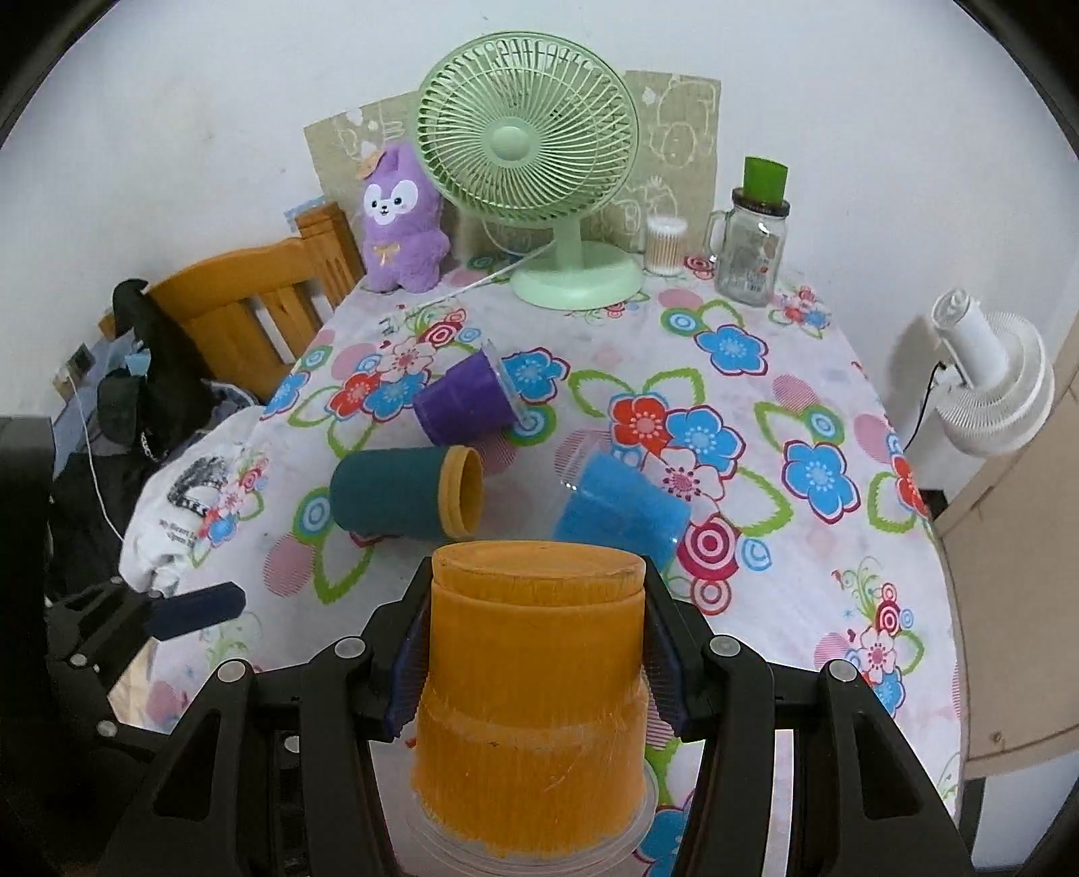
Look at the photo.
Taking depth into account, the purple-sleeved cup seen at 473,400 and the green desk fan seen at 526,126 are 0.24 m apart.
Of the purple plush seen at 406,245 and the purple-sleeved cup seen at 473,400, the one nearer the lens is the purple-sleeved cup.
From the viewpoint of this photo, the green desk fan seen at 526,126 is 0.27 m away.
The physical width of the purple-sleeved cup seen at 473,400 comes out to 0.08 m.
